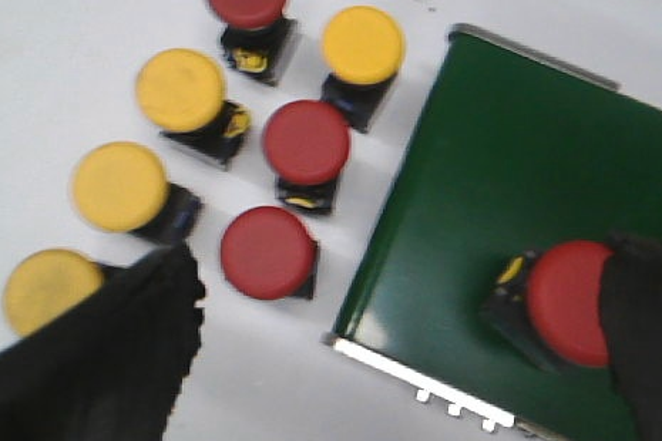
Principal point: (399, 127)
Input: Using the camera axes x right, y down, z forward, what are the x, y, z coordinates of the larger bright yellow round button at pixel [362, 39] in m?
Output: (-0.017, -0.040, 0.313)
Input: Compute the position of the yellow insert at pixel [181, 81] relative to the camera in m. Axis convention: x right, y down, z forward.
Output: (-0.094, -0.020, 0.300)
